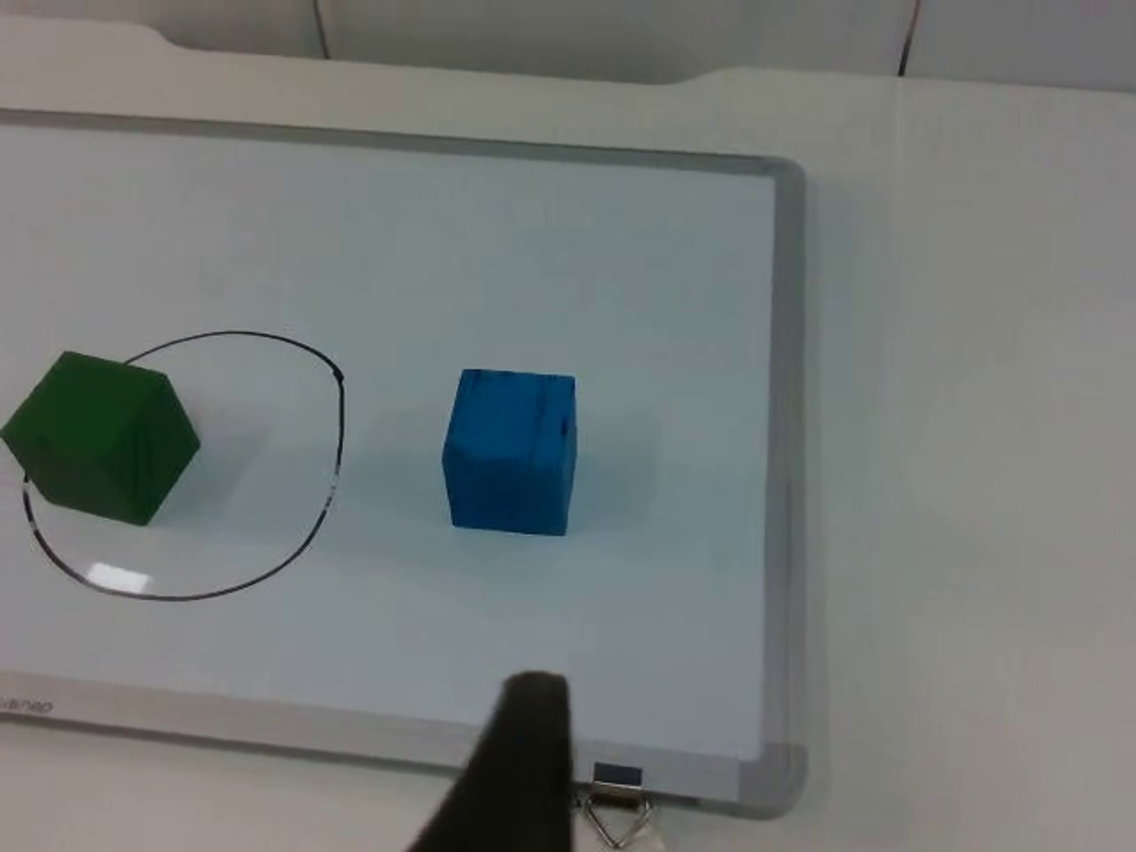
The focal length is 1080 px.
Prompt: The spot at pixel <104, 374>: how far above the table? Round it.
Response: The spot at pixel <104, 374> is 6 centimeters above the table.

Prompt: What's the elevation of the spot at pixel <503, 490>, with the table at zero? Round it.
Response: The spot at pixel <503, 490> is 4 centimeters above the table.

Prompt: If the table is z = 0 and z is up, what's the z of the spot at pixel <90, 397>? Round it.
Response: The spot at pixel <90, 397> is 6 centimeters above the table.

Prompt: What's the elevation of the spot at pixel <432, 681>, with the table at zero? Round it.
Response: The spot at pixel <432, 681> is 0 centimeters above the table.

